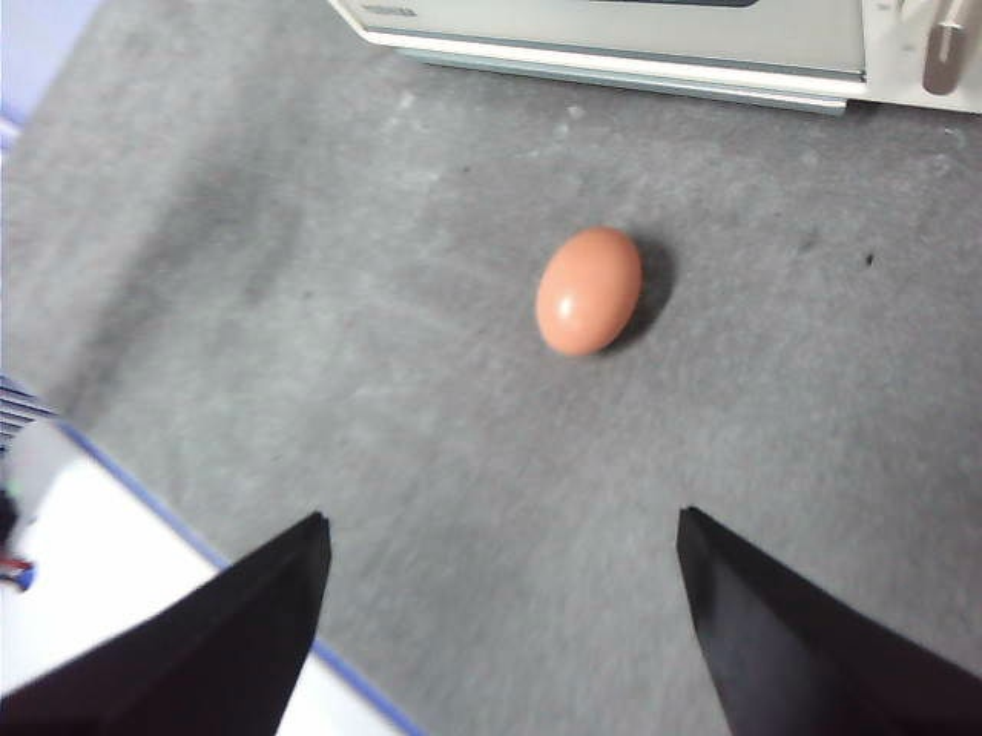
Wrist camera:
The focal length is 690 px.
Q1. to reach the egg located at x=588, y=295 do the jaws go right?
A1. yes

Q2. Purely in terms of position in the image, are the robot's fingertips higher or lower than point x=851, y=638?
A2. higher

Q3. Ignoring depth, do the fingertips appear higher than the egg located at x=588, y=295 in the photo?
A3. no

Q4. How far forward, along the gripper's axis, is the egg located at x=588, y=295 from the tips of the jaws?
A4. 17.4 centimetres

